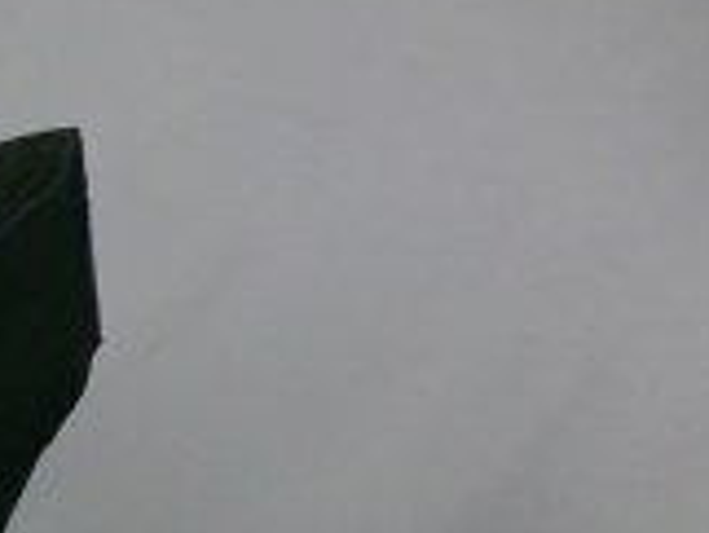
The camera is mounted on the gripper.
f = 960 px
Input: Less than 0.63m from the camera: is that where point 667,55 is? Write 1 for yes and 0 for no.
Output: 1
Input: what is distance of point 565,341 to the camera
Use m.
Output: Around 0.217m
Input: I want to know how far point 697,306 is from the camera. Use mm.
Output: Around 228mm
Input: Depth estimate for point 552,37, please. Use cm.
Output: Around 28.9cm
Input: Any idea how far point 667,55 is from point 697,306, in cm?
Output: Around 9.8cm
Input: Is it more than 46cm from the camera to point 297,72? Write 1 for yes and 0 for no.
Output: 0
